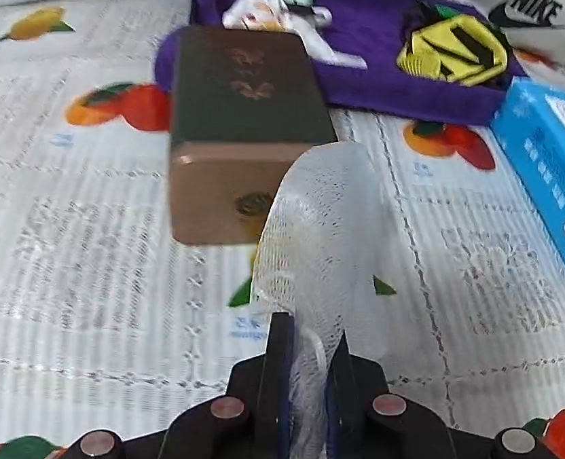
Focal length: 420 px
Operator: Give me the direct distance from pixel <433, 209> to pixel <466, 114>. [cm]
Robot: 11cm.
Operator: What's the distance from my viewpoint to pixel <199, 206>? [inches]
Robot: 7in.
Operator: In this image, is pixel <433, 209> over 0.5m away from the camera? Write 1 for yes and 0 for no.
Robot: 0
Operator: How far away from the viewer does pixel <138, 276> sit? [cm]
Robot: 20cm.
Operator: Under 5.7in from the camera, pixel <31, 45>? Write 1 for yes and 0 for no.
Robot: 0
